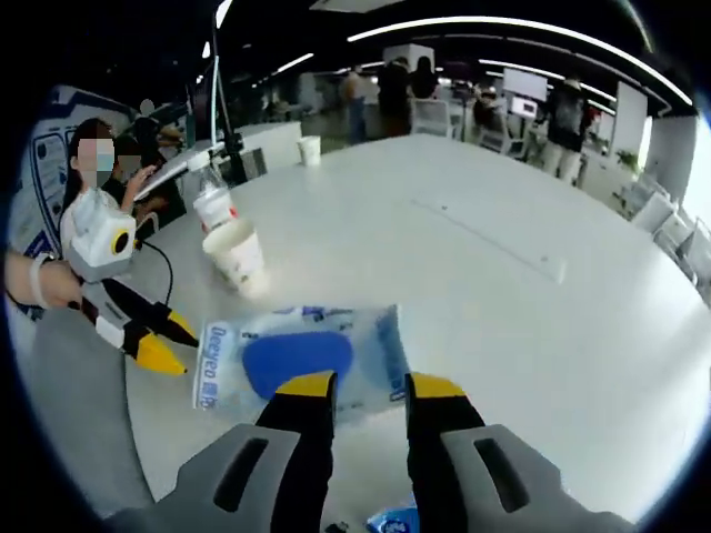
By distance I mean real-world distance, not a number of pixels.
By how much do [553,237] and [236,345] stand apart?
51.6 cm

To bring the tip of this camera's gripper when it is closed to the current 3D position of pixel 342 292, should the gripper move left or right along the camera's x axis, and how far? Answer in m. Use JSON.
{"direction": "left", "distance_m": 0.038}

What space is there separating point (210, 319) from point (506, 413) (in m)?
0.34

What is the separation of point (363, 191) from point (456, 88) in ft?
10.58

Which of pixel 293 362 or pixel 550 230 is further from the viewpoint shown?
pixel 550 230

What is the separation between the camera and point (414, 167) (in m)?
0.57

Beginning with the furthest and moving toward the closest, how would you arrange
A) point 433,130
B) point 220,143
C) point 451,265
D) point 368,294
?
1. point 433,130
2. point 220,143
3. point 451,265
4. point 368,294

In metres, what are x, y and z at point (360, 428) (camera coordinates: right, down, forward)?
(-0.004, 0.127, 0.160)

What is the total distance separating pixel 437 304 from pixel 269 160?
2.01 meters

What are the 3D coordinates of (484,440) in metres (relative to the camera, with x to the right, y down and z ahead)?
(0.036, 0.052, 0.051)

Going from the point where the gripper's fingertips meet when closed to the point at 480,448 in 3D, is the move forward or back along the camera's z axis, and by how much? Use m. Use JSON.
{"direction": "back", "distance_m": 0.078}

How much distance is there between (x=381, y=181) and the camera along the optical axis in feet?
1.66

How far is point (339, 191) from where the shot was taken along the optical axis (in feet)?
1.55

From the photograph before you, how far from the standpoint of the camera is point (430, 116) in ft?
7.24

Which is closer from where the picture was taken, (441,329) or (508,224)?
(441,329)

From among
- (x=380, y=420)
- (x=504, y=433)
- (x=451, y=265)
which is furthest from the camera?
(x=451, y=265)

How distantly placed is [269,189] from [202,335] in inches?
17.15

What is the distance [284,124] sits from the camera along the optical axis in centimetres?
166.0

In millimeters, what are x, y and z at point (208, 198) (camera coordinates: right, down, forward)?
(-202, -93, 242)

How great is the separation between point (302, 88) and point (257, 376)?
4.78 metres

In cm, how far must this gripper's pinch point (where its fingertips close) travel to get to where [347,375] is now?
7.5

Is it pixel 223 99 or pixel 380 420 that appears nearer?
pixel 380 420

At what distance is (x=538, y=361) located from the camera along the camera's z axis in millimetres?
181

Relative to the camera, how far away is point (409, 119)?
2.60m

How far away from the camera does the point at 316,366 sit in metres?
0.19

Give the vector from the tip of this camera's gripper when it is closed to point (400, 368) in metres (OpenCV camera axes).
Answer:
(0.016, 0.022, 0.048)

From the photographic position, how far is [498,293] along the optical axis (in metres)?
0.25
